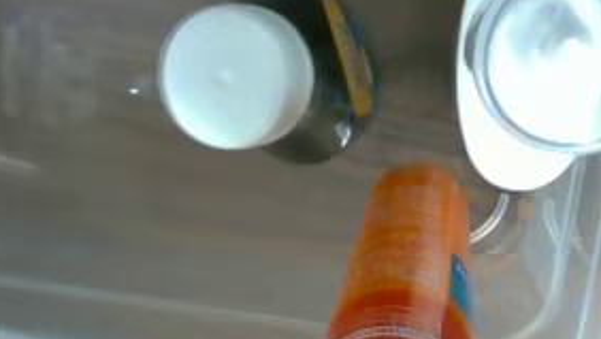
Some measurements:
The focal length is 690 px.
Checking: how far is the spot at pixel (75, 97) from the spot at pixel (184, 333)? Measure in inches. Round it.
Close to 4 in.

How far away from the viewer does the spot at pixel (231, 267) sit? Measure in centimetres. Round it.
Depth: 28 cm.

